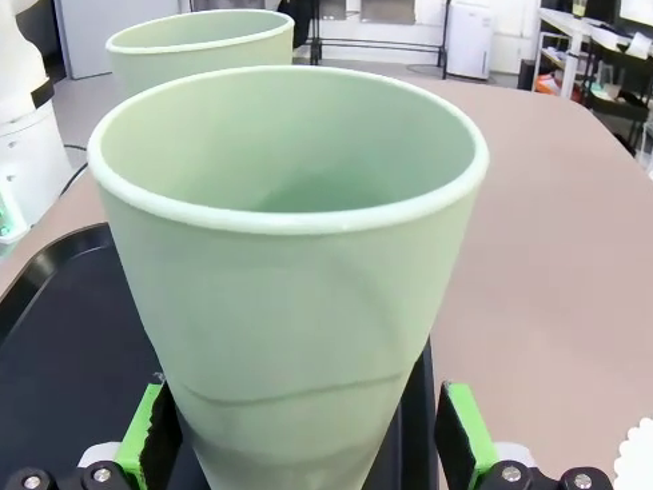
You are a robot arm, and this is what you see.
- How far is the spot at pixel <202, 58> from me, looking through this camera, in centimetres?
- I'd say 17.1 cm.
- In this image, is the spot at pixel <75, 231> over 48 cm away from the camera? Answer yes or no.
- no
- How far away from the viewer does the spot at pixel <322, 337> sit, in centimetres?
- 8.5 cm, roughly.
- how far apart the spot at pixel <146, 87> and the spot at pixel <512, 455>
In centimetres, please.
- Approximately 18.2 cm.
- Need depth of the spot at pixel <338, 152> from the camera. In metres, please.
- 0.136 m.
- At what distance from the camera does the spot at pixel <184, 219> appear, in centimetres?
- 7.0 cm from the camera.
